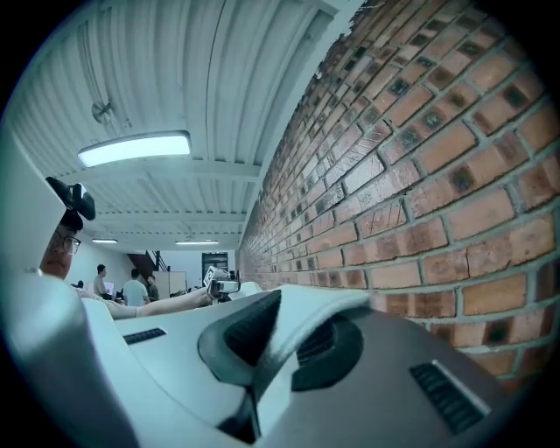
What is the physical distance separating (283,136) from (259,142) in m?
0.641

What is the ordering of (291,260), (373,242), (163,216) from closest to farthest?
(373,242)
(291,260)
(163,216)

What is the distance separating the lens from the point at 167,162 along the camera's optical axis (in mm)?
1154

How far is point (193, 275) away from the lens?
451.1cm

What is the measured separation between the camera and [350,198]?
32.0cm

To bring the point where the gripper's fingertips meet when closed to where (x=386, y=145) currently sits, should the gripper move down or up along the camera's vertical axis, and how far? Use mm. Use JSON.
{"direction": "up", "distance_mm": 224}

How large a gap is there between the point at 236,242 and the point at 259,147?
9.944ft

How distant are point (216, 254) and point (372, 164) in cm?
481.9

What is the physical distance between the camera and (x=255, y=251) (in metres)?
1.534

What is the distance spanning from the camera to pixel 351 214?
0.318m

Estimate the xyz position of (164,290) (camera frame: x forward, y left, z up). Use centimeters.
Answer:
(406.0, 478.8, -265.1)

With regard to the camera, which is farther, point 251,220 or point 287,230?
point 251,220

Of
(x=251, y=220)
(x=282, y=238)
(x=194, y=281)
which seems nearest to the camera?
(x=282, y=238)

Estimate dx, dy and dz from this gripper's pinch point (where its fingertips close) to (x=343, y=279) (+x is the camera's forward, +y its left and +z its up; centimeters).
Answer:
(22.7, -17.6, -9.4)

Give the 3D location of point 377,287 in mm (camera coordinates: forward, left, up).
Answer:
(237, -207, -133)

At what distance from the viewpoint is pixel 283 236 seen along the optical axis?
2.458 ft

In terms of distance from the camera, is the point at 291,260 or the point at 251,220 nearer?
the point at 291,260

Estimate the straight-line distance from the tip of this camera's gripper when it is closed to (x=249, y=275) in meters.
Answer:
2.053

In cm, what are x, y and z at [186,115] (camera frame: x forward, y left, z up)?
(80.9, 83.1, 96.3)

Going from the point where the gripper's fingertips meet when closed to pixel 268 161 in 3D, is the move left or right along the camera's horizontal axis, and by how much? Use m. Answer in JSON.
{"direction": "left", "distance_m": 0.112}

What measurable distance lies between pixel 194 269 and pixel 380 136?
236.11 inches

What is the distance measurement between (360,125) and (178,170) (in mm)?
1686

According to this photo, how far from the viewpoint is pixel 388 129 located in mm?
199

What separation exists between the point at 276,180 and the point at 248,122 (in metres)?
0.717

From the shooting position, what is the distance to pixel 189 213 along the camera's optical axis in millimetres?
2425

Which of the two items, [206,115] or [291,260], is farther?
[206,115]

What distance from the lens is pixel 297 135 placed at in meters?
0.581
